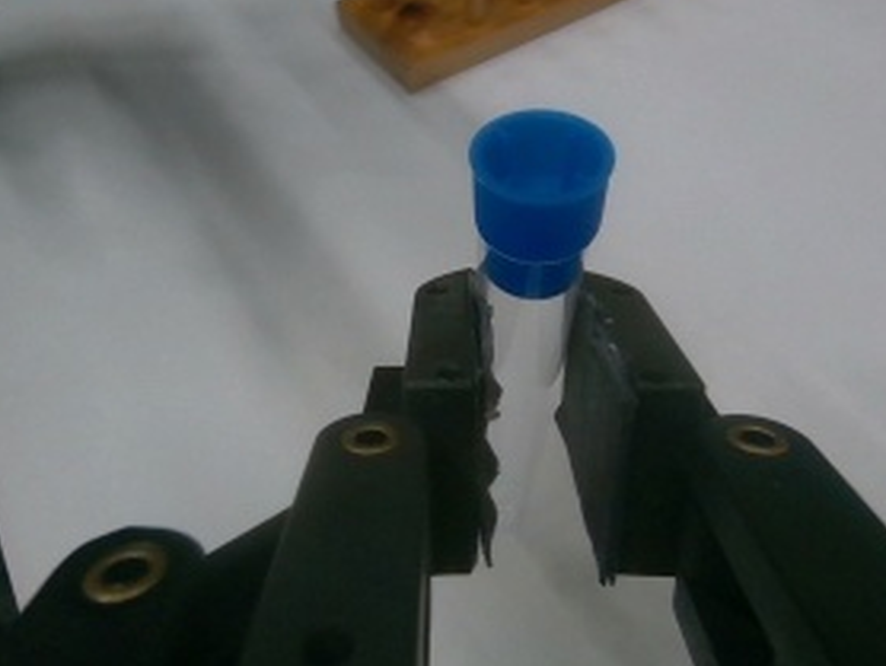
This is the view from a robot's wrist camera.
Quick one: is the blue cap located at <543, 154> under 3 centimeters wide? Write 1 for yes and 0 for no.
1
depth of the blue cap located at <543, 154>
6.9 centimeters.
